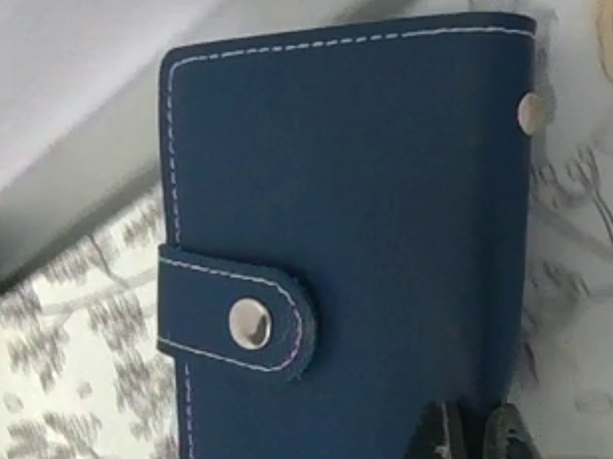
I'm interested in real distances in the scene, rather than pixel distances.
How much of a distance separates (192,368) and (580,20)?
96mm

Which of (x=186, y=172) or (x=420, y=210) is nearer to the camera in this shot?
(x=420, y=210)

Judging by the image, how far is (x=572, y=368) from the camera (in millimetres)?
147

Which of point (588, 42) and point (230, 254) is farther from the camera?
point (230, 254)

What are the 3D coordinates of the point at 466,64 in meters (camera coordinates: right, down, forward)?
(0.026, -0.027, 0.140)

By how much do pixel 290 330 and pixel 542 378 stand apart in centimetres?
4.6

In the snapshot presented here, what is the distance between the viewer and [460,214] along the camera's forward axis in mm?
141

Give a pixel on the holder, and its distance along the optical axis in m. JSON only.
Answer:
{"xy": [338, 228], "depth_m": 0.154}

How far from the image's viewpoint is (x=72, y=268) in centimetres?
22.8

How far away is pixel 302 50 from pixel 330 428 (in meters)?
0.067

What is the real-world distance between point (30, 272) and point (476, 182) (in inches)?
6.22

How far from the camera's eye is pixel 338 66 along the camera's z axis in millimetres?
153

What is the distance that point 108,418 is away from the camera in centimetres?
22.3

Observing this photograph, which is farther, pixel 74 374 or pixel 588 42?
pixel 74 374

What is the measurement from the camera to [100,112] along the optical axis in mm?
239

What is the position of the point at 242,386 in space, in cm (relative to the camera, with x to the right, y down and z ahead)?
(-1.1, 3.0, 16.6)

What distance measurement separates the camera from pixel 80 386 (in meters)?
0.229

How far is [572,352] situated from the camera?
14.7 centimetres
